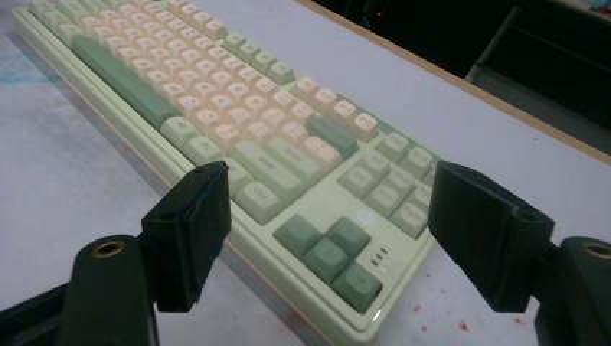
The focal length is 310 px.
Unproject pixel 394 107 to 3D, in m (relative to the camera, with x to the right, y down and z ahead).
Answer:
(0.096, -0.070, 0.336)

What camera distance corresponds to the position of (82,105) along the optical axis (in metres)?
0.226

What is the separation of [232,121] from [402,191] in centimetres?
11.8

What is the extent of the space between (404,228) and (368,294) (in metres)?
0.052

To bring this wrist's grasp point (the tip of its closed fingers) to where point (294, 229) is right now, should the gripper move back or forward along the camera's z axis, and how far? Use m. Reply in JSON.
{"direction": "forward", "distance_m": 0.046}

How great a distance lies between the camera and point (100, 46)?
0.237 metres

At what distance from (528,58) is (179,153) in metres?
1.646

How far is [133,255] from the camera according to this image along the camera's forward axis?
6.3 cm

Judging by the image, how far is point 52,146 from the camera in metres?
0.195

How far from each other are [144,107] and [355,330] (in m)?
0.179

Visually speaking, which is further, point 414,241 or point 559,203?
point 559,203

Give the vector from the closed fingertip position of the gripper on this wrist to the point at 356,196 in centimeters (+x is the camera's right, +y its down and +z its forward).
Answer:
(2.3, 0.8, 7.8)

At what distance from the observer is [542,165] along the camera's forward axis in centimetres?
32.5

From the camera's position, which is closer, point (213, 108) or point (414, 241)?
point (414, 241)

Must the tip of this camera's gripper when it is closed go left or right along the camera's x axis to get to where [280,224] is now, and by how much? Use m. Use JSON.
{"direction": "left", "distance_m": 0.022}

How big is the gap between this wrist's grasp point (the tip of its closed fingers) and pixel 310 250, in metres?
0.053

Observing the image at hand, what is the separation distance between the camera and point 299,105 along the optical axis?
0.228 metres

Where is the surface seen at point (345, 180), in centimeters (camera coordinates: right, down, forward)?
(2.5, 0.5, 19.4)

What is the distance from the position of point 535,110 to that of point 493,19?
0.454 m

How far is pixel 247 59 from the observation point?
0.267 meters

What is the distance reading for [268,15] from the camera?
0.444 m

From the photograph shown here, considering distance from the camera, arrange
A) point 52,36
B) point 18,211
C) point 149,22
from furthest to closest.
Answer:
point 149,22 → point 52,36 → point 18,211

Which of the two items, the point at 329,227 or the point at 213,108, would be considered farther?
the point at 213,108

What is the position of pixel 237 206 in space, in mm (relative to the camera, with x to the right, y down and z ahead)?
(-36, 18, 168)

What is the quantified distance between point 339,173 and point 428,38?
1697 millimetres

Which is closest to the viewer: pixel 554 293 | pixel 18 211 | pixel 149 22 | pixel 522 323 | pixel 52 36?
pixel 554 293

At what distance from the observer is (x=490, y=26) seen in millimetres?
1394
